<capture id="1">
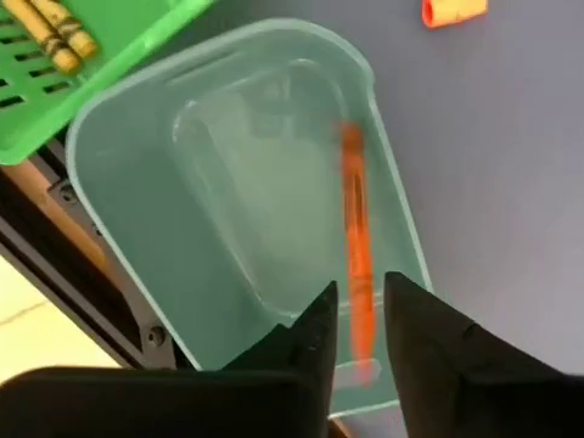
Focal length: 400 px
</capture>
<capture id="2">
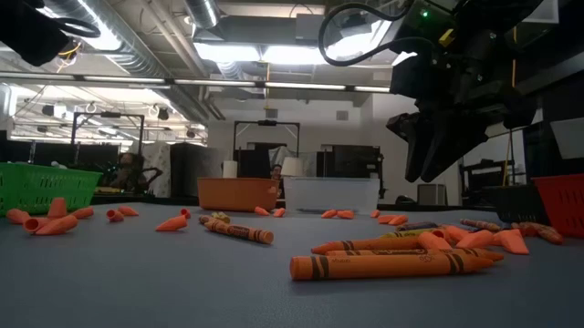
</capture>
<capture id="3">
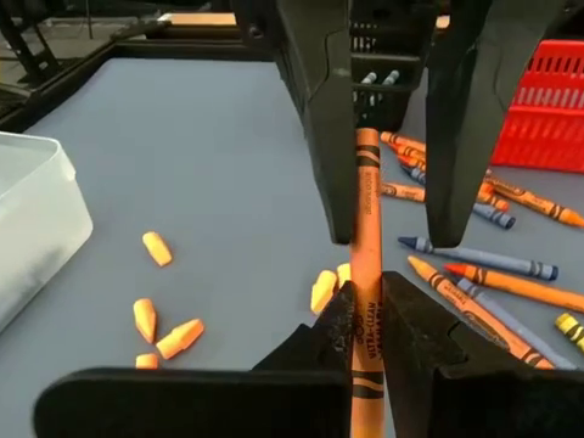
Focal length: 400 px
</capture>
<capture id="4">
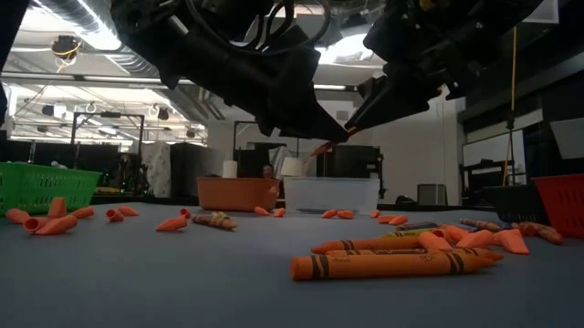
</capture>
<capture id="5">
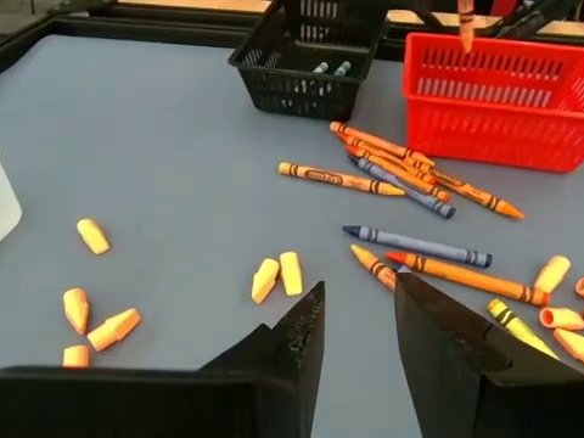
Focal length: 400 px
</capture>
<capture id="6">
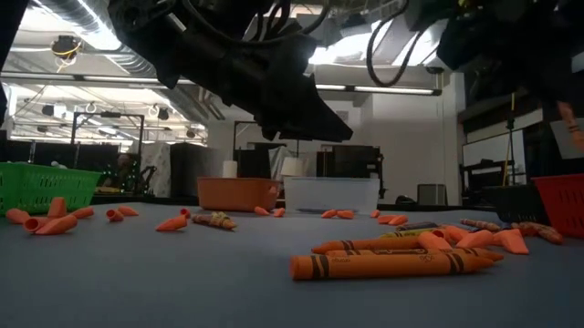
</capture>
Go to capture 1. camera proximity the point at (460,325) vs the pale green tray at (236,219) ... The point at (460,325).
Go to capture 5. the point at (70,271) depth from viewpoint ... 238 mm.
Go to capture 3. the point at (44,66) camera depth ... 2682 mm.
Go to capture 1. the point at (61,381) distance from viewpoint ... 36 mm.
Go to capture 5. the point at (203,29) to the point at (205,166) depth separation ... 158 mm.
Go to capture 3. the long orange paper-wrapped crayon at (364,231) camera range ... 105 mm.
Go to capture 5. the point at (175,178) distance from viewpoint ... 296 mm.
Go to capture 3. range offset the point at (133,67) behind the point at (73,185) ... 230 mm.
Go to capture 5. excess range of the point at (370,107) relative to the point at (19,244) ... 104 mm.
